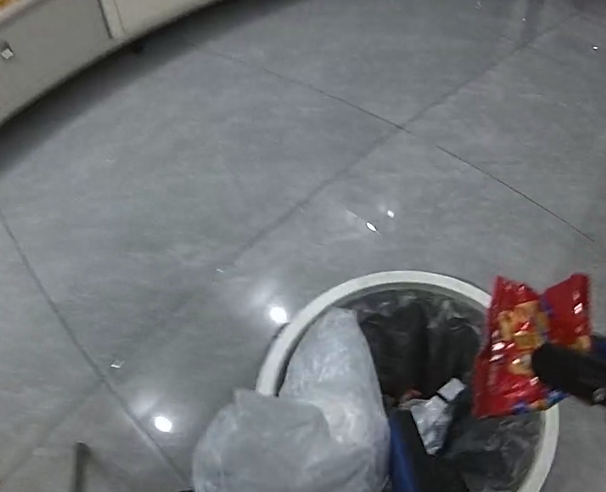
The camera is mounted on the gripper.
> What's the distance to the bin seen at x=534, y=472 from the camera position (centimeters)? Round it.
Around 26 centimeters.
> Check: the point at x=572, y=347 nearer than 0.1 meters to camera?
no
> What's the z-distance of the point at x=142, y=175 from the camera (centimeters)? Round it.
Estimated at 91 centimeters.
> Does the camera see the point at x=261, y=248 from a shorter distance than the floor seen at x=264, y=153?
yes
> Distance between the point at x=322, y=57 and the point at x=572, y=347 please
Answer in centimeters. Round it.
They're about 120 centimeters apart.
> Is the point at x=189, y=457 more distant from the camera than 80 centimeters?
no
